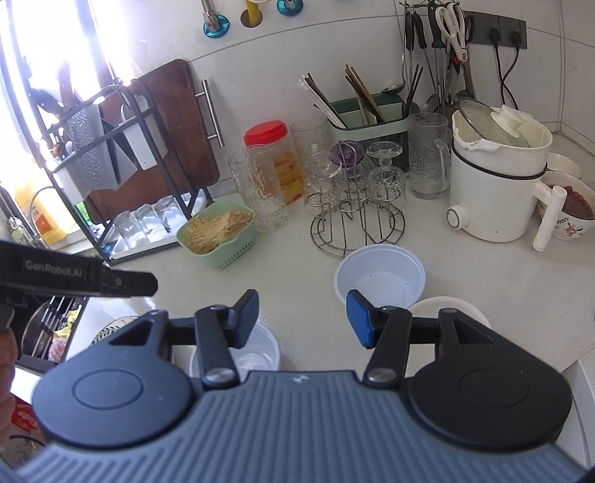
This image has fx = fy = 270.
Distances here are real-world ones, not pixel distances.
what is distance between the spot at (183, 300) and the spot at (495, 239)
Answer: I'd say 54.0 centimetres.
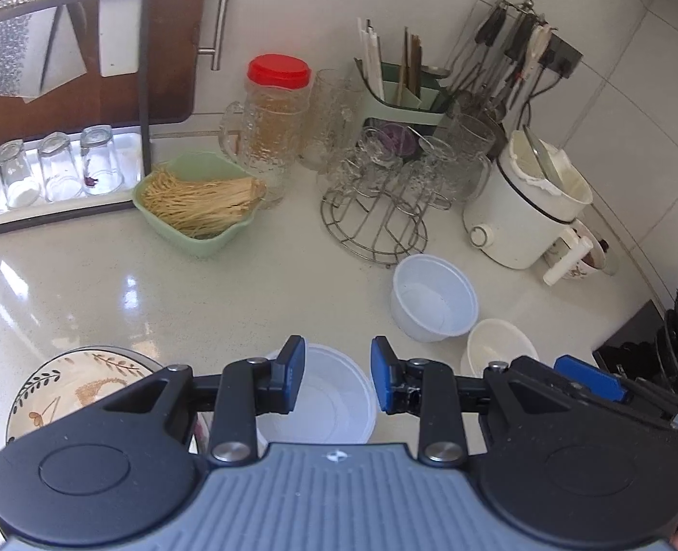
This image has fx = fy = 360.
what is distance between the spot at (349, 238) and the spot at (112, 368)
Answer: I'd say 33.7 centimetres.
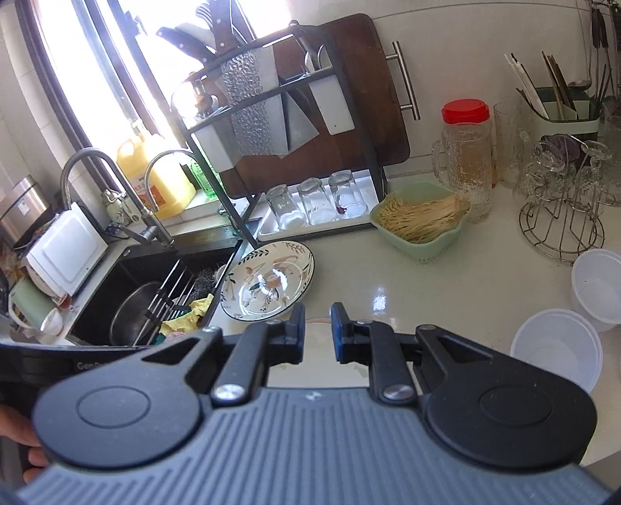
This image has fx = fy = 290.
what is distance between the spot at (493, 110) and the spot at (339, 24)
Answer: I'd say 31.6 centimetres.
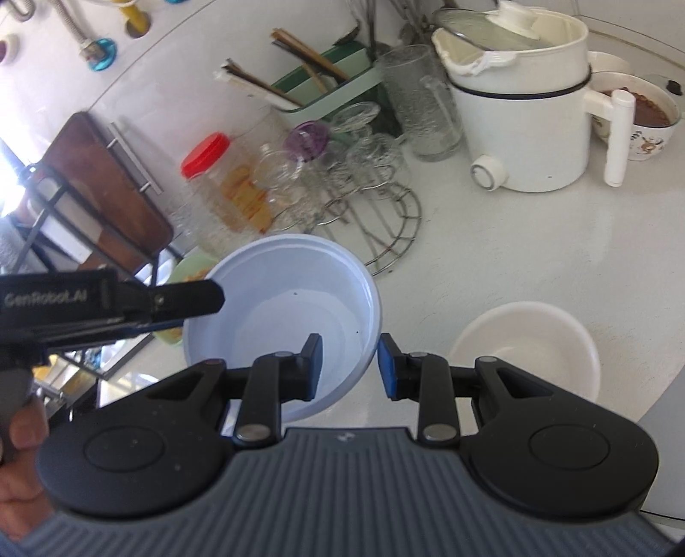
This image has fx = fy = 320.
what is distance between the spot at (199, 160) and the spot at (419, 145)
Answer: I'd say 31.3 centimetres.
